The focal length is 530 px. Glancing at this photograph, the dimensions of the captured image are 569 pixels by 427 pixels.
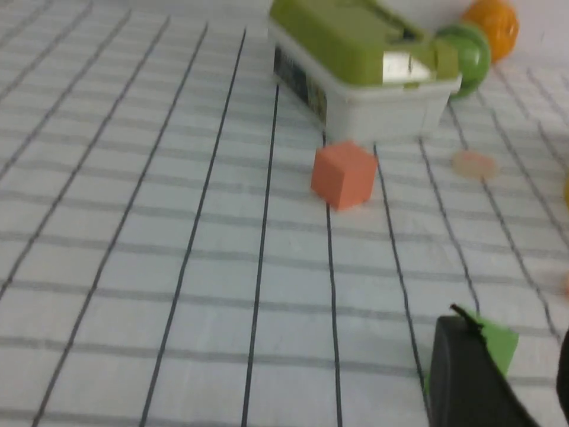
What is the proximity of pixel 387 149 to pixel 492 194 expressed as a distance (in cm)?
10.4

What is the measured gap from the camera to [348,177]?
401 mm

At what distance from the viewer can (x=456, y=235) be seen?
410 mm

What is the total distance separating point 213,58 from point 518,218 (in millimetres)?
390

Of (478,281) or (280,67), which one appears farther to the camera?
(280,67)

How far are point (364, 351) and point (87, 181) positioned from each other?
0.245 metres

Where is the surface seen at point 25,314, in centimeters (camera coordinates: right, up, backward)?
(-14.3, -5.6, -30.5)

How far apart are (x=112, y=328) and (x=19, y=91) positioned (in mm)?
315

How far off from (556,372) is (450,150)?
436 mm

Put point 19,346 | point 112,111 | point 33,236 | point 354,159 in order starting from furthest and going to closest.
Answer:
1. point 112,111
2. point 354,159
3. point 33,236
4. point 19,346

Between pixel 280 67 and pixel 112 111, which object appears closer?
pixel 112 111

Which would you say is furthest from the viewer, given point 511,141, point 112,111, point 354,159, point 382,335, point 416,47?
point 511,141

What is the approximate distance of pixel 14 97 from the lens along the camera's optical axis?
503 millimetres

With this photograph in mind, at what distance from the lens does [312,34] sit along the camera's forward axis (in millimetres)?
488

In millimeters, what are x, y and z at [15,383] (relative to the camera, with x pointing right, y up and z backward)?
(-132, -84, -270)

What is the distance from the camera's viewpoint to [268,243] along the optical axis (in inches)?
14.84

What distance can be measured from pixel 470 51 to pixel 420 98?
0.428 feet

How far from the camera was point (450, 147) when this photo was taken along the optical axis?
0.528 m

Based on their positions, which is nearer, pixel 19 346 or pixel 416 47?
pixel 19 346

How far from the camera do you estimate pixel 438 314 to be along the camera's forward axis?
1.111ft

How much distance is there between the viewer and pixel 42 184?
1.321 feet

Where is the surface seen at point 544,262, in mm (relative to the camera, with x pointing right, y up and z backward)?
(195, -37, -395)

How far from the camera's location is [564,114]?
2.079 ft
